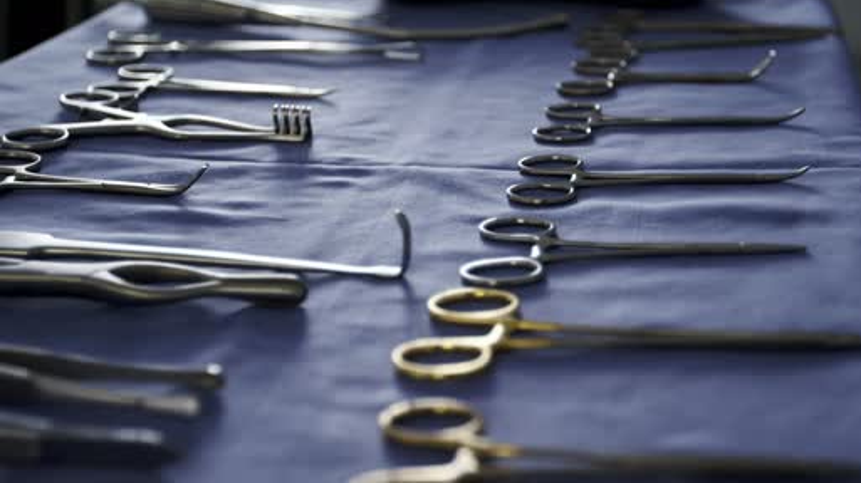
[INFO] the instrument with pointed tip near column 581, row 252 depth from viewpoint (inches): 36.8
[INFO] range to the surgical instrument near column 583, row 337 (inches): 32.9
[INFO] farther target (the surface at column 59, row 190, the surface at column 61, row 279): surface at column 59, row 190
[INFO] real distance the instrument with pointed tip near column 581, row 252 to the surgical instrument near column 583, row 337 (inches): 4.1
